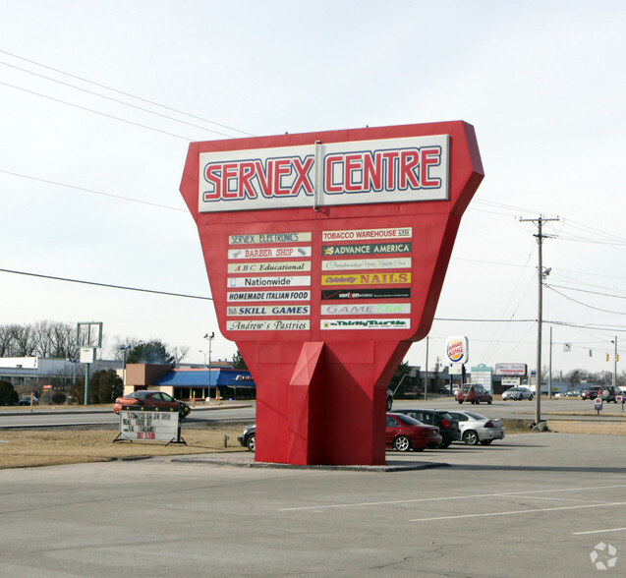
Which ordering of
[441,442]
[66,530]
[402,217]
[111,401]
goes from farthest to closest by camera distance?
[111,401] > [441,442] > [402,217] > [66,530]

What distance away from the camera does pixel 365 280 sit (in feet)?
74.4

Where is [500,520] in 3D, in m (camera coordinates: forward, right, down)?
(11.93, 2.70, 3.33)

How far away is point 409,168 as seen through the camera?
22312 millimetres

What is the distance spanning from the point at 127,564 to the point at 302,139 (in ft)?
56.0

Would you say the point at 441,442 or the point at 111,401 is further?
the point at 111,401

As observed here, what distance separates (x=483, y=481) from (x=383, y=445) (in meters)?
4.53

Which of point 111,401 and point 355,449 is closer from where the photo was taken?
point 355,449

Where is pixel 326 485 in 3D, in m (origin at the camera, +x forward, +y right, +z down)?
(17.53, 0.29, 4.15)

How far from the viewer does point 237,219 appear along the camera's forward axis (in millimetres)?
24297

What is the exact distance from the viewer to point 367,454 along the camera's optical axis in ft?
73.0

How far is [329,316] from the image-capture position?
2281 cm

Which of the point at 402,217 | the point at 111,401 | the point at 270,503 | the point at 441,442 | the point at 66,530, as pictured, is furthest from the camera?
the point at 111,401

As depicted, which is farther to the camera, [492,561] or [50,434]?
[50,434]

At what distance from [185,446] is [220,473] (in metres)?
10.1

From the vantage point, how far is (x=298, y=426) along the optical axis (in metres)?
22.4

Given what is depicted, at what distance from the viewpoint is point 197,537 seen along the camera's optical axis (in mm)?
10227

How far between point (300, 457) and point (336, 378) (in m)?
2.33

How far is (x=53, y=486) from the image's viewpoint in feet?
54.8

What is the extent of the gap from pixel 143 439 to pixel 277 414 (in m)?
9.90

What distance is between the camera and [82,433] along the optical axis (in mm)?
34562

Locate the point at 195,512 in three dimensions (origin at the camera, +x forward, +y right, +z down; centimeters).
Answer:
(1267, -180, 342)

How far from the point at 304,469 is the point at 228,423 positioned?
74.3 feet
